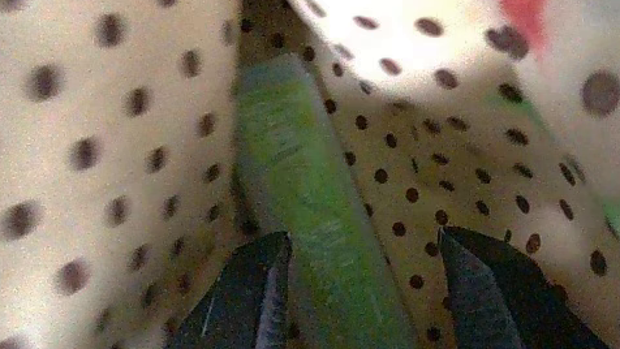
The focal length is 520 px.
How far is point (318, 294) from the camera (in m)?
0.11
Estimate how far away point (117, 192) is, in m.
0.07
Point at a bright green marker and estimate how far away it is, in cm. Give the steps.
Location: (326, 245)
Endpoints: (294, 304), (389, 268)
Apparent size = √((389 - 294)² + (304 - 268)²) = 102 px
True size ≈ 2.3 cm
Distance from the camera = focal length · true size / apparent size = 520 · 2.3 / 102 = 11.7 cm
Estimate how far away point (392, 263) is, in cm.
11.5
